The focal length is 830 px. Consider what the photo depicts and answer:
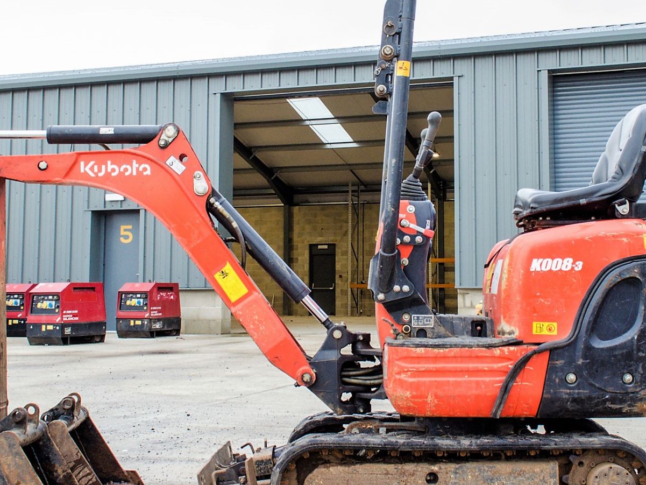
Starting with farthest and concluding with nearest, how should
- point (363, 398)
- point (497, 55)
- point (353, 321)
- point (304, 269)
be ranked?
point (304, 269), point (353, 321), point (497, 55), point (363, 398)

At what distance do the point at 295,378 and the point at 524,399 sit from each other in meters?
1.27

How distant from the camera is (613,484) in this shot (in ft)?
13.2

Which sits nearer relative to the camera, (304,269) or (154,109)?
(154,109)

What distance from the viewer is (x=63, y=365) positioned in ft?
39.3

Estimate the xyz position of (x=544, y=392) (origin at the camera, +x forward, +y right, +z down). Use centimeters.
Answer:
(405, 107, 72)

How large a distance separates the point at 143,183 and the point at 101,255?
1549cm

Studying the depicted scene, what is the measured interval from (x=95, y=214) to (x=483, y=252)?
356 inches

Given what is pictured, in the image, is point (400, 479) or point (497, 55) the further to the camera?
point (497, 55)

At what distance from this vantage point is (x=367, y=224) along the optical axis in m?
31.6

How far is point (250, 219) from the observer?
3225 cm

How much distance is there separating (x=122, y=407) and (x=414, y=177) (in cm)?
456

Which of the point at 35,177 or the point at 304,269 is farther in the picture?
the point at 304,269

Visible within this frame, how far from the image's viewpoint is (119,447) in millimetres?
6226

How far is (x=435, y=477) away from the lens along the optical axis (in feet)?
13.3

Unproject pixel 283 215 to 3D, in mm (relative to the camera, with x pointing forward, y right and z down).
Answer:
(32567, -1568, -1087)

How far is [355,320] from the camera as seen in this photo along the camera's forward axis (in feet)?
92.3

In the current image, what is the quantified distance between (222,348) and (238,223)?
10643 mm

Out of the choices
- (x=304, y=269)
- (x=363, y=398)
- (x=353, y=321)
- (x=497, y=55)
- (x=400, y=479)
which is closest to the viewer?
(x=400, y=479)

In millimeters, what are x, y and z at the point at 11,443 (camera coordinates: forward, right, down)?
(4065, -1517, 973)

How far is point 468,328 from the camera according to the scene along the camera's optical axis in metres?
4.57

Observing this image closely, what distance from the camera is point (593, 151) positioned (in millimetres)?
16860

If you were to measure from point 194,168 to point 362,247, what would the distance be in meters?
27.3
